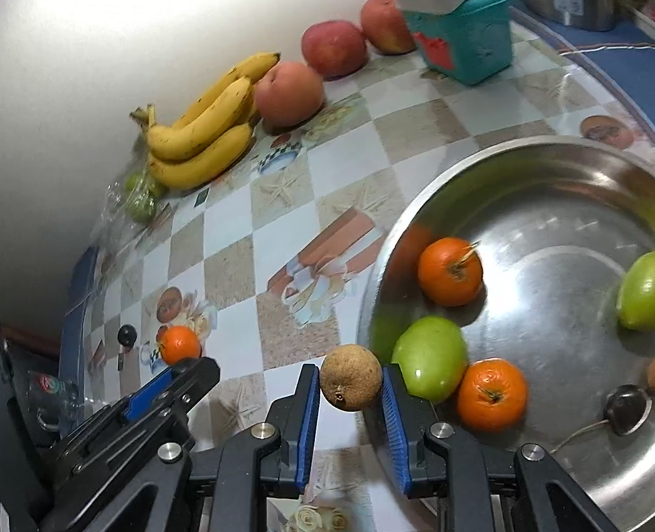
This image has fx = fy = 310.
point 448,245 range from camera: 5.9 in.
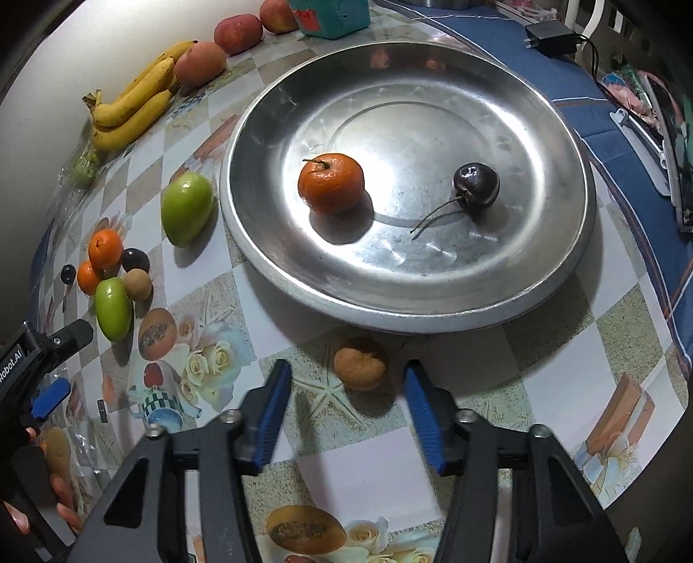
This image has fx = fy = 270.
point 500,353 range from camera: 4.7 in.
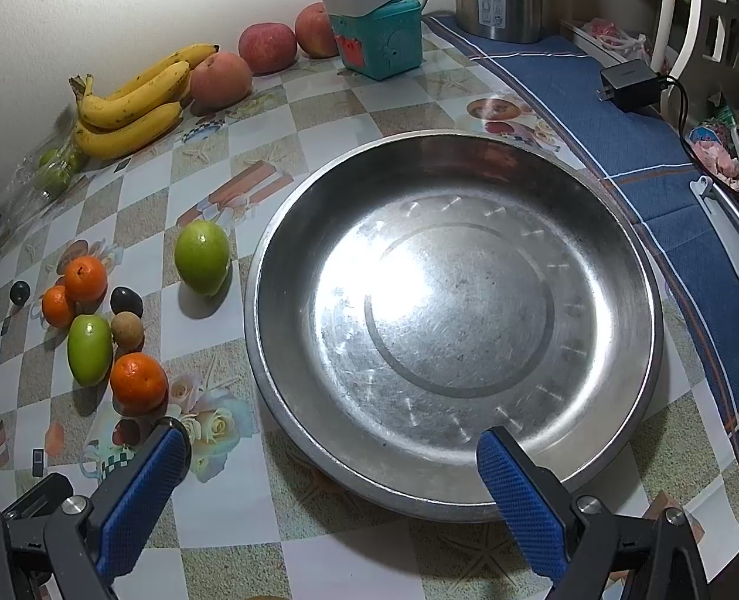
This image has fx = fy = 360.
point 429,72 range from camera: 13.1 in.
